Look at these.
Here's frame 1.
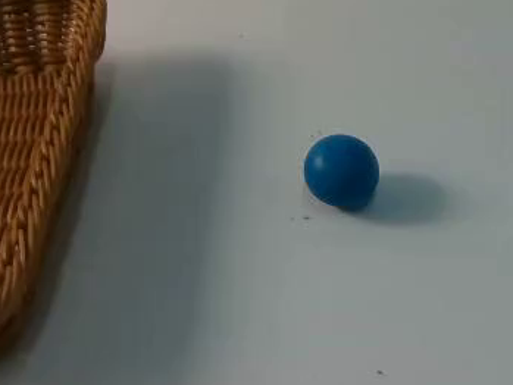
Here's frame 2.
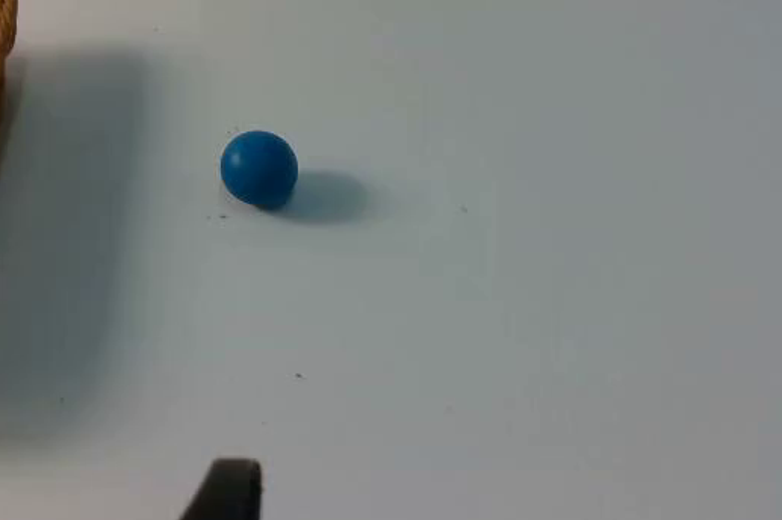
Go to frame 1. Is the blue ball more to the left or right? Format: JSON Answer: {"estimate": "right"}
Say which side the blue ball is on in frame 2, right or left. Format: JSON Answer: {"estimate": "left"}
